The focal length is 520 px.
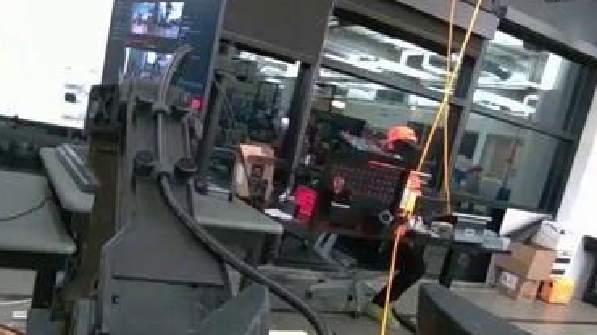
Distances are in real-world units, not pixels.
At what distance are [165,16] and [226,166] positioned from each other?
1883 mm

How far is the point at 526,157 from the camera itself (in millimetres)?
5073

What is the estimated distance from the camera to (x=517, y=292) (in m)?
4.76

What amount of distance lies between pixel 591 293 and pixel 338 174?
3785mm

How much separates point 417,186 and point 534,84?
290.6 cm

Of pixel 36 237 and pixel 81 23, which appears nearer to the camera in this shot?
pixel 36 237

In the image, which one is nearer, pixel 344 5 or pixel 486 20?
pixel 344 5

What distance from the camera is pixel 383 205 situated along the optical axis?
2.53 m

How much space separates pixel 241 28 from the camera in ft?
11.74

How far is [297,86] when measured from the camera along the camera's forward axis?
3.75 metres

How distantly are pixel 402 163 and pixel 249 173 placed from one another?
0.81 meters

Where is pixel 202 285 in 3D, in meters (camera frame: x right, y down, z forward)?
(-0.048, 0.060, 0.258)

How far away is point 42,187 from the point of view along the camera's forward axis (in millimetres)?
1254

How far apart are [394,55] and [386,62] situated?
88 mm

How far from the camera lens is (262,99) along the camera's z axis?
12.112 ft

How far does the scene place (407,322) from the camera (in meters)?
3.56

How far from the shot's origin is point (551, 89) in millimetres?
5071

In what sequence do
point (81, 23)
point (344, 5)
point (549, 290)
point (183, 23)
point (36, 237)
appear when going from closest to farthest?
point (36, 237)
point (183, 23)
point (81, 23)
point (344, 5)
point (549, 290)

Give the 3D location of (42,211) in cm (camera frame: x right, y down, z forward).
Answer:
(-52.8, 9.3, 107.6)

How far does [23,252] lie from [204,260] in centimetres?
75.4

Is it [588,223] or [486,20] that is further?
[588,223]

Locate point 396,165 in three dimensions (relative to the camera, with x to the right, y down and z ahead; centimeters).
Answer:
(46.8, -0.7, 252.4)

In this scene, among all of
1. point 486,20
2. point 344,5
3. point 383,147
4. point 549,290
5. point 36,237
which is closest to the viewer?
point 36,237
